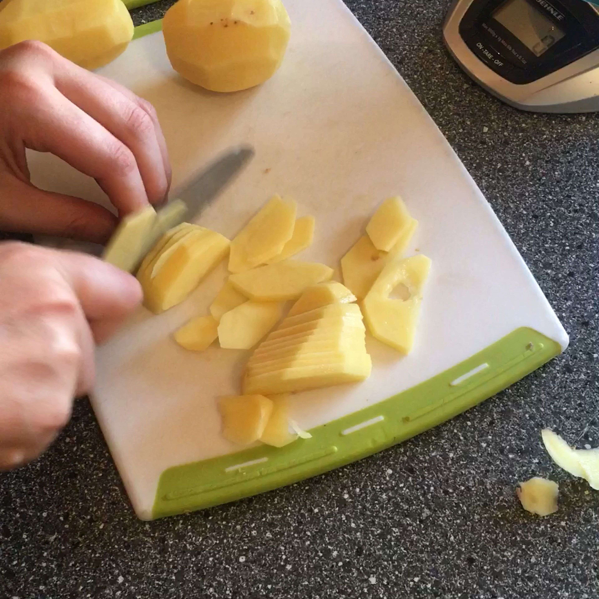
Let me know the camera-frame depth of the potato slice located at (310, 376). 43.5 cm
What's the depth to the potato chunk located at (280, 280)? 46.8 cm
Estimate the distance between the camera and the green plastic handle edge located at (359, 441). 43.8 cm
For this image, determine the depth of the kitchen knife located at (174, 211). 49.0 cm
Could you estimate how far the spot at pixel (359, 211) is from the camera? 49.9 cm
